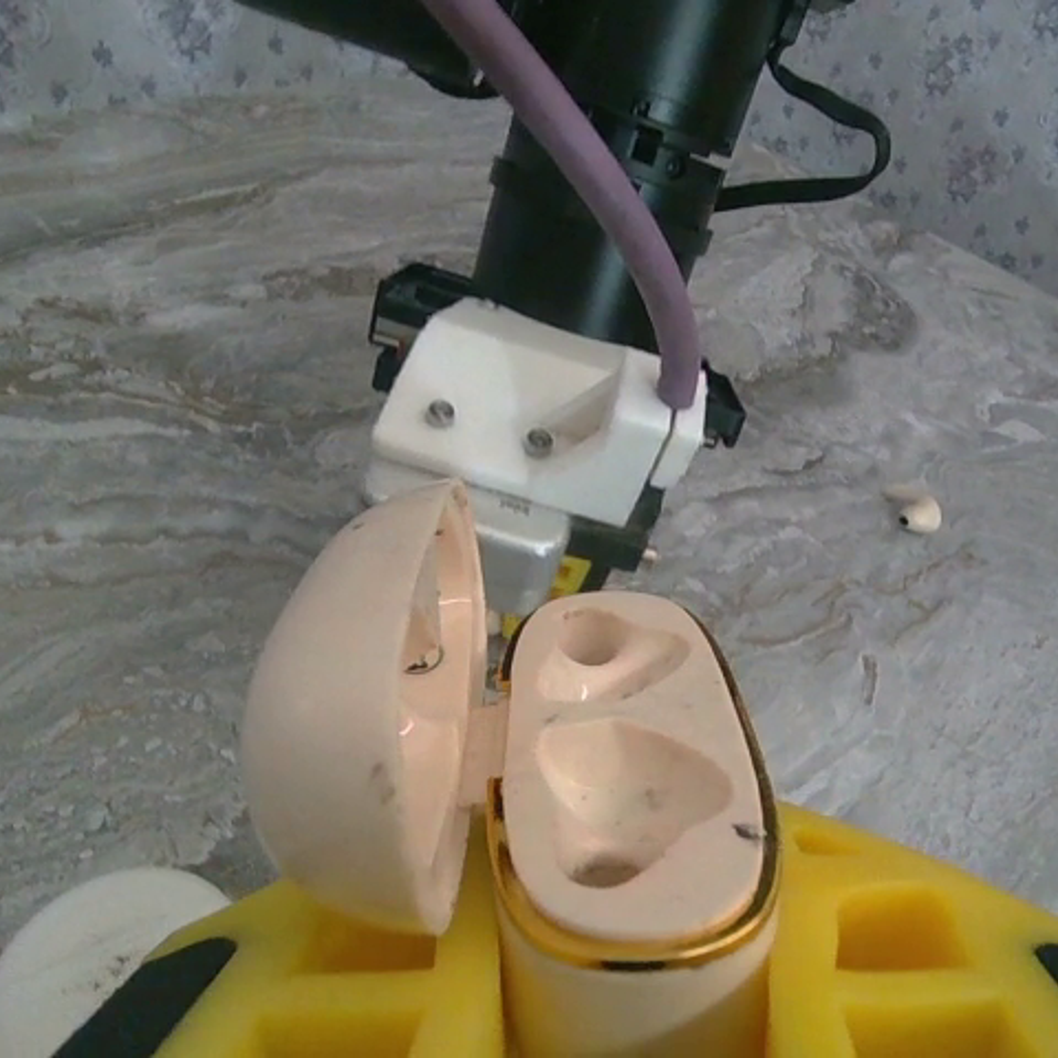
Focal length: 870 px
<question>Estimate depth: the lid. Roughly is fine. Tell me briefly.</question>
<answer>About 0.06 meters from the camera.</answer>
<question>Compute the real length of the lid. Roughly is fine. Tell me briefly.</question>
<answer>0.03 meters, roughly.</answer>
